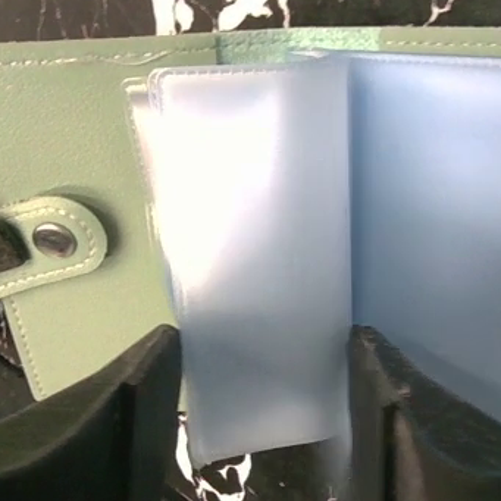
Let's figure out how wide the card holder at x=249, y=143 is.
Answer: ~4.0cm
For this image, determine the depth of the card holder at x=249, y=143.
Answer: ~13.0cm
